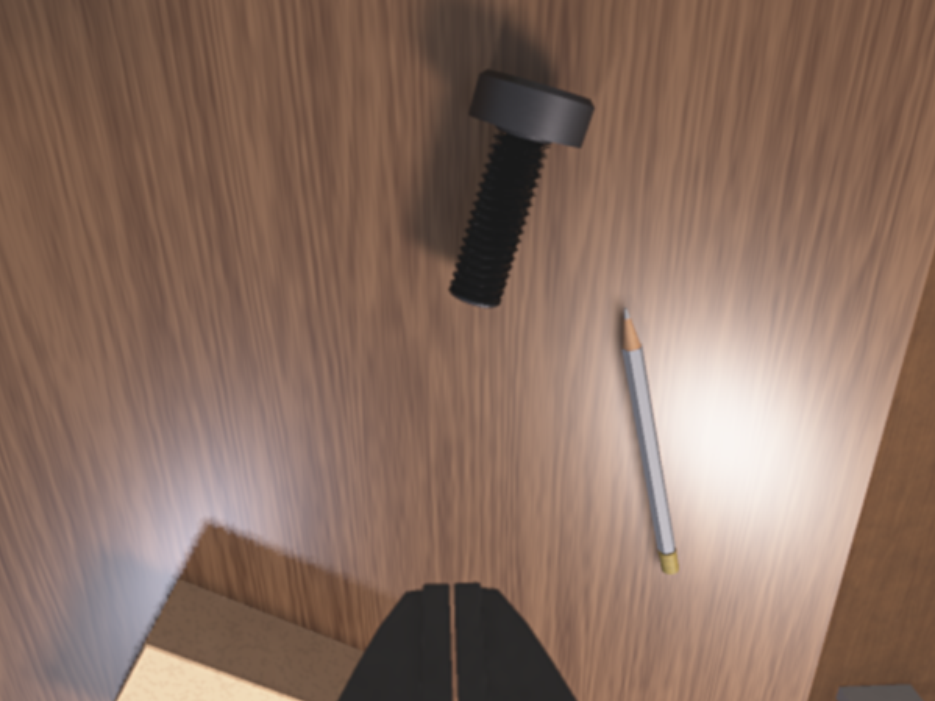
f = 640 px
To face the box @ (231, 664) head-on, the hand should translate 9.2 cm to the left and 14.5 cm down.
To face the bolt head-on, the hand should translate 2.1 cm to the right and 5.9 cm up.
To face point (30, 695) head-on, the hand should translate 21.1 cm to the left and 20.5 cm down.
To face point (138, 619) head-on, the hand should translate 14.7 cm to the left and 15.4 cm down.
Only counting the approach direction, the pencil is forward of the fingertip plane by 12.6 cm.
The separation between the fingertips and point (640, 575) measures 20.6 cm.
